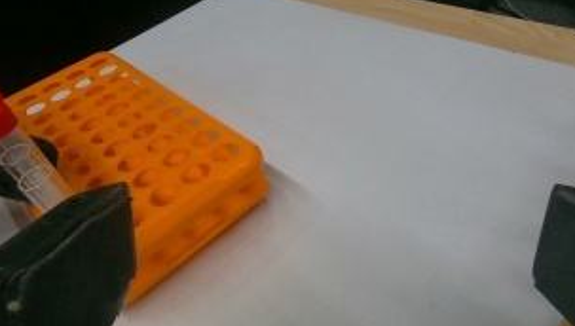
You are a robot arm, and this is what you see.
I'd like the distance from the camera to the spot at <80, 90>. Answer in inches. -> 13.8
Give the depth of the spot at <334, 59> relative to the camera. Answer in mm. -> 403
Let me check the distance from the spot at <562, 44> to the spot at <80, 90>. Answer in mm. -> 439
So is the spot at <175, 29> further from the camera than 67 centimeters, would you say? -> no
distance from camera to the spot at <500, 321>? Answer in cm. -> 19.8
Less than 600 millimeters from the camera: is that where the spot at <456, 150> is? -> yes
